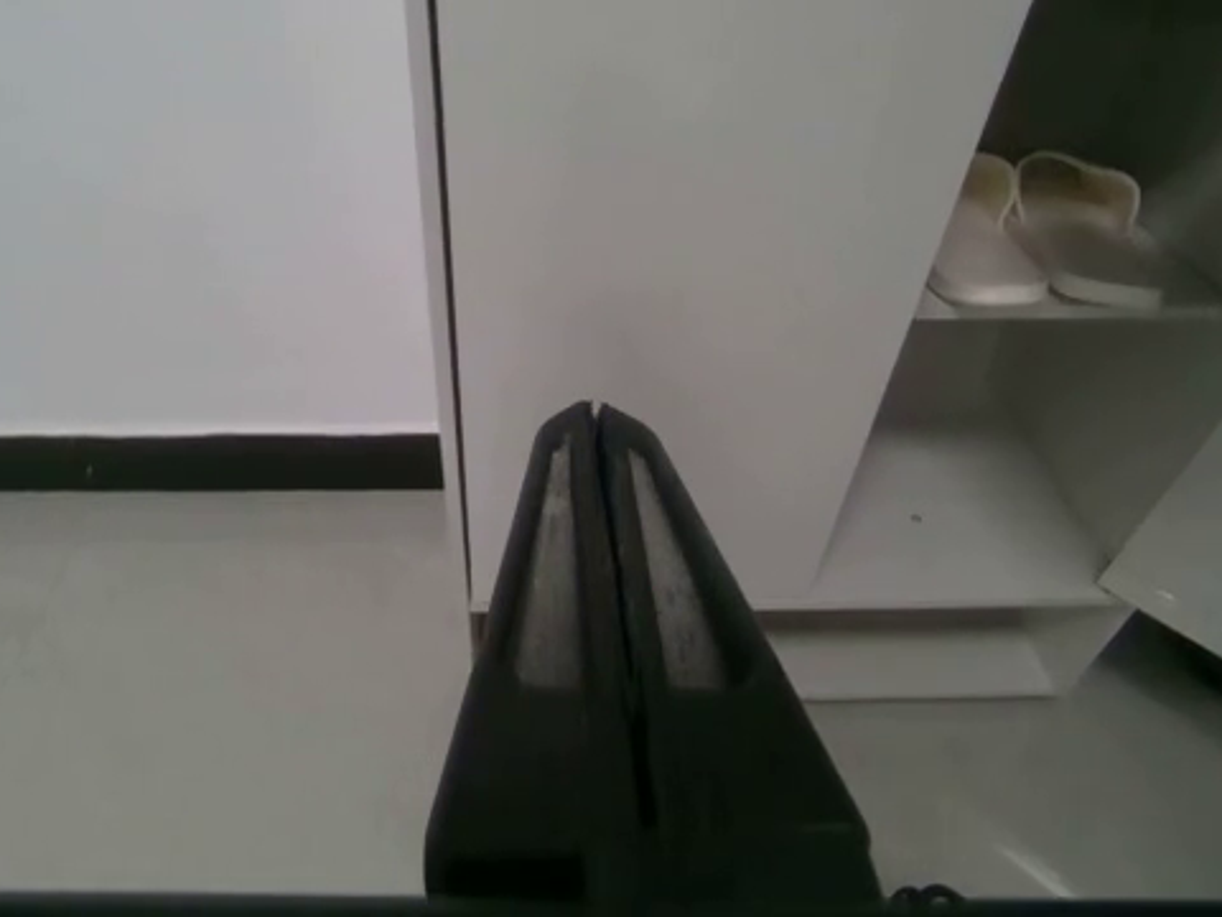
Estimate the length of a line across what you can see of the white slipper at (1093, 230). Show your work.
True size ~ 8.9 cm
Opposite edges: (1017, 230), (1136, 230)
Size in the image = 1136 - 1017 = 119 px
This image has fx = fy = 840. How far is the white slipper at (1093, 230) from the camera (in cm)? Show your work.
Distance from the camera = focal length * true size / size in the image = 840 * 8.9 / 119 = 62.8 cm
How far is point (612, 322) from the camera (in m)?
0.482
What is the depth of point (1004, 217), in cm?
62.7
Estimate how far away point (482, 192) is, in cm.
42.0
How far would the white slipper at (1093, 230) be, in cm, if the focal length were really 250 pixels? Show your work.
Distance from the camera = focal length * true size / size in the image = 250 * 8.9 / 119 = 18.7 cm
